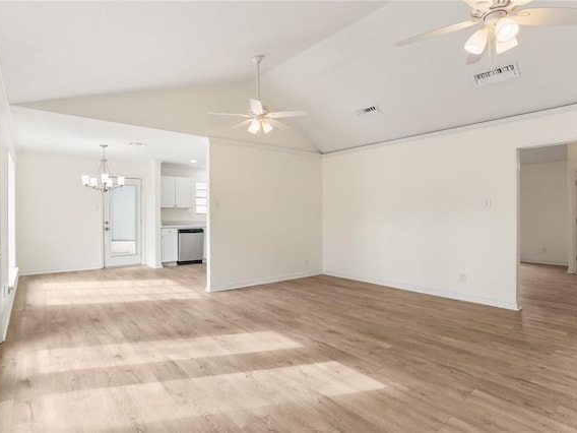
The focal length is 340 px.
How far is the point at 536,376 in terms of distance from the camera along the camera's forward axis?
260 centimetres

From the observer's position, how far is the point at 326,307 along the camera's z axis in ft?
15.2

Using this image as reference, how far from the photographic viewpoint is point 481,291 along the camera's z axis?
4.72m

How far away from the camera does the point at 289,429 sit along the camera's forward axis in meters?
2.03

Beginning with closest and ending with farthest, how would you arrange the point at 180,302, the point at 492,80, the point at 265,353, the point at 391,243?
the point at 265,353 → the point at 492,80 → the point at 180,302 → the point at 391,243

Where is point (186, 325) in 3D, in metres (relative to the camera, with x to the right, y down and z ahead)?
(-1.16, 1.24, 3.93)

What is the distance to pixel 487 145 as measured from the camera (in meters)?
4.67

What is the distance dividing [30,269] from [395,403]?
7545 millimetres

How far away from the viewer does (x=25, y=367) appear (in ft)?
9.41

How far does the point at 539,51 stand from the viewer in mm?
3464

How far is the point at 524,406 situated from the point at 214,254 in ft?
14.3

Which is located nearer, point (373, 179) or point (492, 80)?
point (492, 80)

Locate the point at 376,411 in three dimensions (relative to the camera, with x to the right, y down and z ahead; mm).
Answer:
(564, 1247, 2192)

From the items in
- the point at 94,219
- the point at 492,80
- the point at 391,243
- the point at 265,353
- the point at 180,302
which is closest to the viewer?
the point at 265,353

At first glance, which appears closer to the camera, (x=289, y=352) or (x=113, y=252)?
(x=289, y=352)

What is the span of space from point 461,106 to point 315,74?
2.05 metres

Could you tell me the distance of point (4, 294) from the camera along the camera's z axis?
166 inches

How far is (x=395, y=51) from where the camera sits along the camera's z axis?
13.2 ft

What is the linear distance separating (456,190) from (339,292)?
2.35 metres

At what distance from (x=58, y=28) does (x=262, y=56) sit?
2296mm

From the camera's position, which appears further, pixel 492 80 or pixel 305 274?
pixel 305 274

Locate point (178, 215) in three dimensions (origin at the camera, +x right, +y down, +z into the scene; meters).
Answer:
(-2.90, -0.02, 9.08)

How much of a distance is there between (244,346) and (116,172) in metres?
6.32
